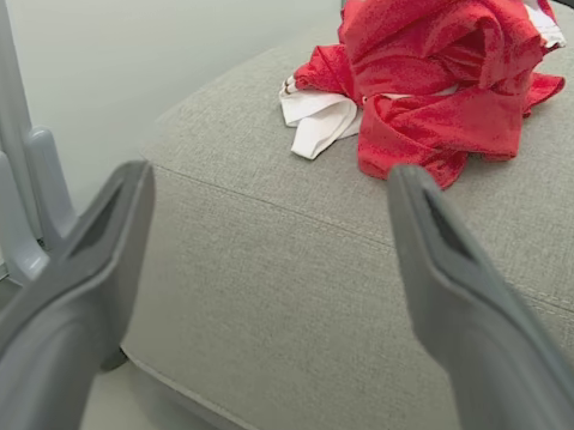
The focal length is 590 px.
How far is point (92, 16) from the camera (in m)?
0.755
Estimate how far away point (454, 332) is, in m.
0.082
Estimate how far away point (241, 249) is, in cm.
42.3
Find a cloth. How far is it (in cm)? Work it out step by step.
Pixel: (447, 36)
Opposite edges: (343, 14), (515, 152)
Apparent span = √((515 − 343)² + (152 − 14)²) = 221 px
Physical span ≈ 14.6 cm
Depth = focal length × physical span ÷ apparent span = 590 × 14.6 ÷ 221 = 39.0 cm
